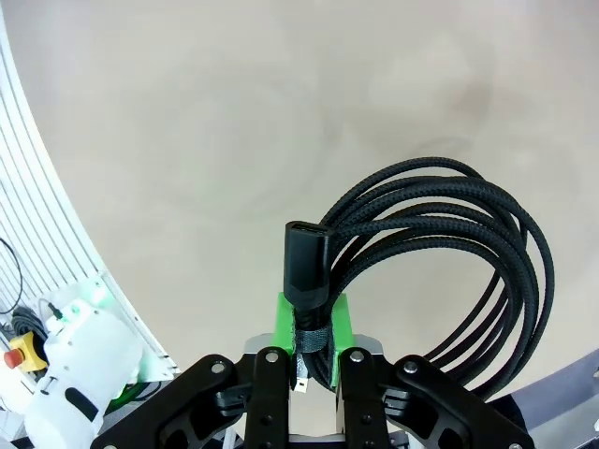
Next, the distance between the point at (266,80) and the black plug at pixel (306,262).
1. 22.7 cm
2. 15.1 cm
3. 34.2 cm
2
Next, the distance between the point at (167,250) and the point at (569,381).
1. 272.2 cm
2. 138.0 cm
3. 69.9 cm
1
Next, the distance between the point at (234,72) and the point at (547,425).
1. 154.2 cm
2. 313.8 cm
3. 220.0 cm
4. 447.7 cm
2
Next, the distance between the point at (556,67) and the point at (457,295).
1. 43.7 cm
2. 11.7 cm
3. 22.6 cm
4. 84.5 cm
3
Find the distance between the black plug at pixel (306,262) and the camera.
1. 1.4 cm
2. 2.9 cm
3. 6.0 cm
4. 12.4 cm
4
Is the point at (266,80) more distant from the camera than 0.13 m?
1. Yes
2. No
1
